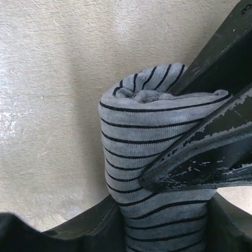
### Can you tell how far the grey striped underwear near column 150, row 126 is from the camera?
about 3.7 in

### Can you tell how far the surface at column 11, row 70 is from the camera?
about 4.7 in

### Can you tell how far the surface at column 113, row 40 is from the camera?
about 4.8 in

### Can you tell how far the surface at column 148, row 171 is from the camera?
about 3.9 in

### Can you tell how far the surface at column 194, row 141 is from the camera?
about 3.5 in

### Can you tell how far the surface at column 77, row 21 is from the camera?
about 4.6 in

